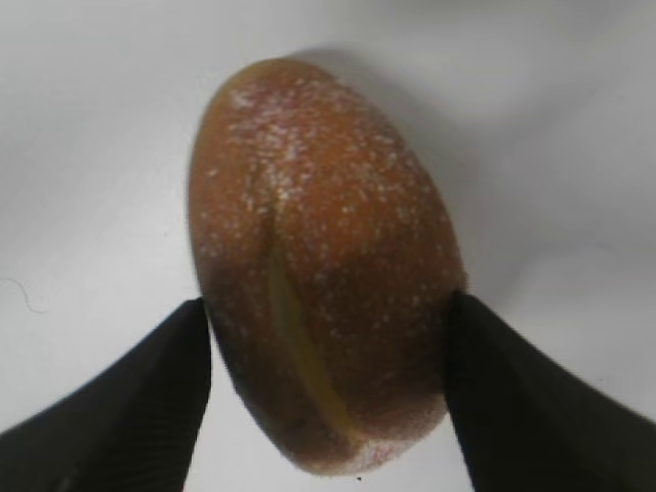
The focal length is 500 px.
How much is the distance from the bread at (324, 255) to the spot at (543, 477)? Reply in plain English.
Taking depth into account, the bread at (324, 255) and the spot at (543, 477) are 5.4 cm apart.

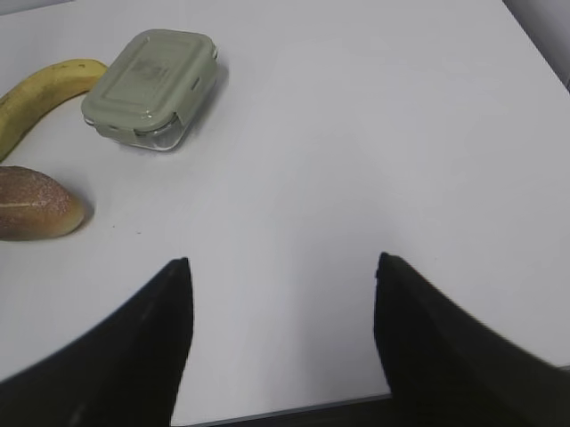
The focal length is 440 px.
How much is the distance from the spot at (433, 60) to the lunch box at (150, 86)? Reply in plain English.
Taking depth into account, the spot at (433, 60) and the lunch box at (150, 86) are 30.2 cm apart.

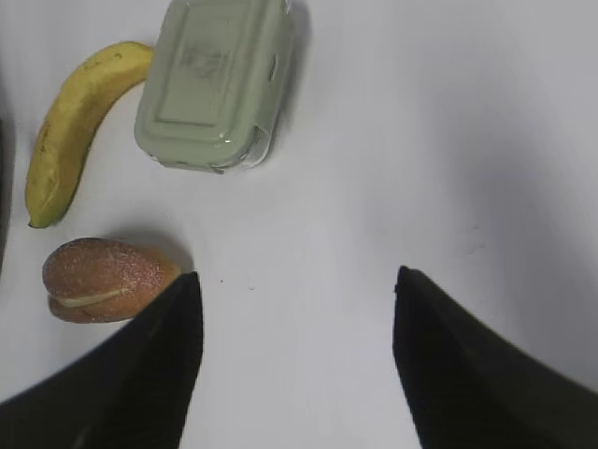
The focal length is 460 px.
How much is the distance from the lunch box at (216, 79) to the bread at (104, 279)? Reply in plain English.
Taking depth into account, the lunch box at (216, 79) and the bread at (104, 279) are 15.9 cm apart.

